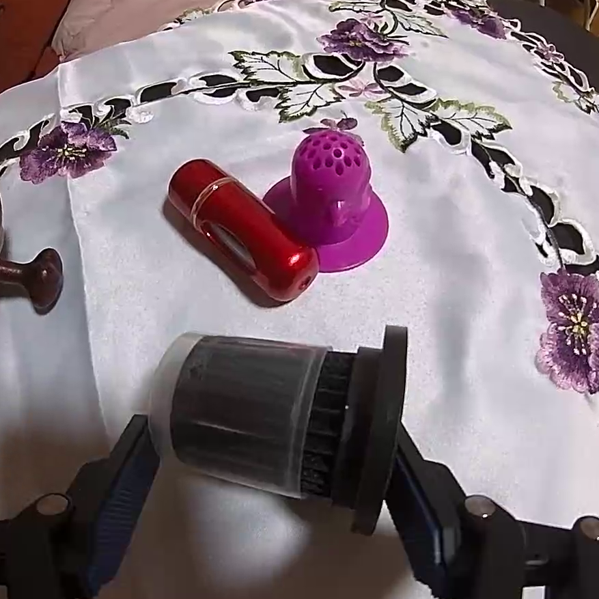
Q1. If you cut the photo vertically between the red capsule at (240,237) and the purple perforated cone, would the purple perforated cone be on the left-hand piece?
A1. no

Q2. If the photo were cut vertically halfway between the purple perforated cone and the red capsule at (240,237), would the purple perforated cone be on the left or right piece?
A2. right

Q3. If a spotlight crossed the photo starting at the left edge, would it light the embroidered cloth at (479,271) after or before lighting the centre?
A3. after

